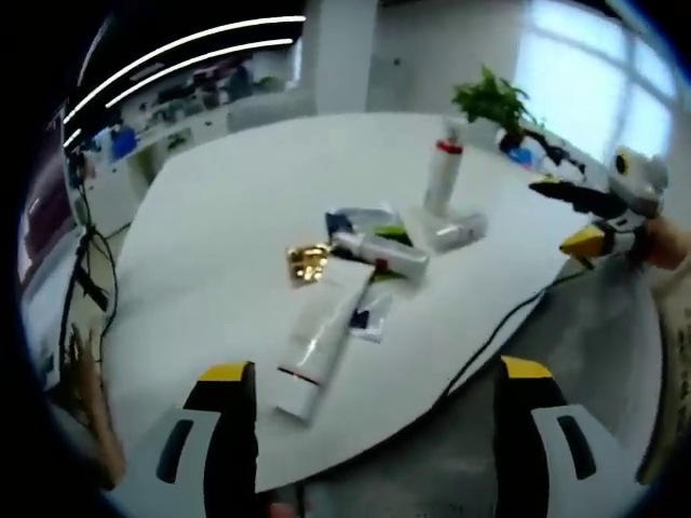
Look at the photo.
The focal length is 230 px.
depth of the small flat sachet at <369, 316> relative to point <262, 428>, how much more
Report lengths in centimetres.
I'd say 9.1 centimetres.
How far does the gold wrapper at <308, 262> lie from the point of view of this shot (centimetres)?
Estimated at 29.2 centimetres.
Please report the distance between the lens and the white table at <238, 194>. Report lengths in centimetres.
I'd say 41.0 centimetres.
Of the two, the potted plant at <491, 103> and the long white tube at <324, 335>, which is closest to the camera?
Going with the long white tube.
